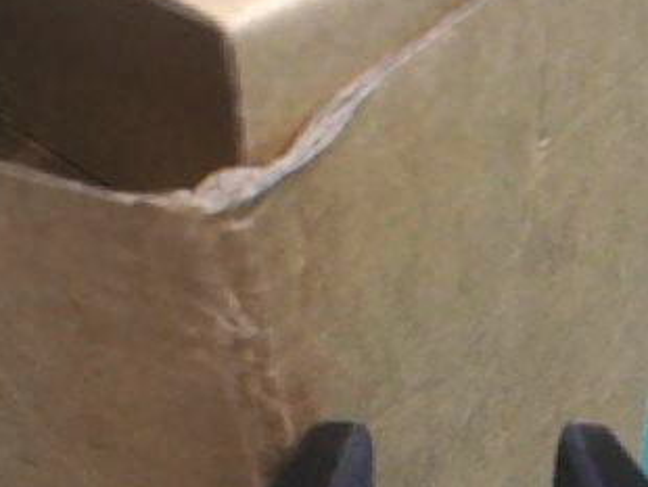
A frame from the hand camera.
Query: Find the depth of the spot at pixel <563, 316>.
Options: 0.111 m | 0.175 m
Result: 0.175 m
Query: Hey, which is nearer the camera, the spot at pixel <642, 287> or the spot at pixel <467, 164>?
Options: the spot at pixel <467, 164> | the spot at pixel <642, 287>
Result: the spot at pixel <467, 164>
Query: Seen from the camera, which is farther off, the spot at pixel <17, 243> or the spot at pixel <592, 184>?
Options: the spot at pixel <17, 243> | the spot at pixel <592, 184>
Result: the spot at pixel <592, 184>
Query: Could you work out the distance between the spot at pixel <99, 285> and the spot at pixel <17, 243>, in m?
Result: 0.010 m
